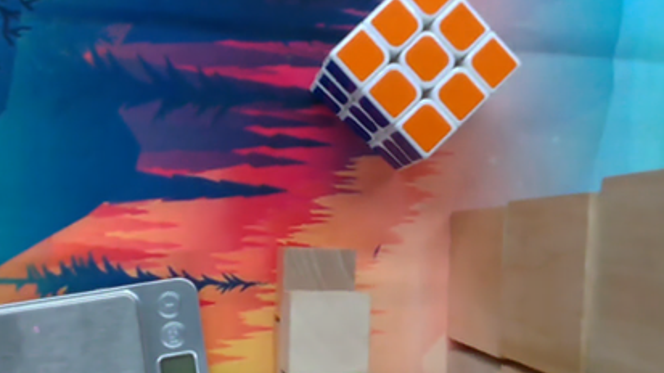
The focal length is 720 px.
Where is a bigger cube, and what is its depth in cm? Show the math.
Location: (422, 61)
Endpoints: (354, 131), (473, 12)
Size in the image = √((473 − 354)² + (131 − 12)²) = 168 px
Physical size ≈ 7.1 cm
Distance = focal length × physical size ÷ size in the image = 720 × 7.1 ÷ 168 = 30.4 cm
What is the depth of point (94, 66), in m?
0.311
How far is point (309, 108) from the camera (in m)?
0.327
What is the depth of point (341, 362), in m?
0.267
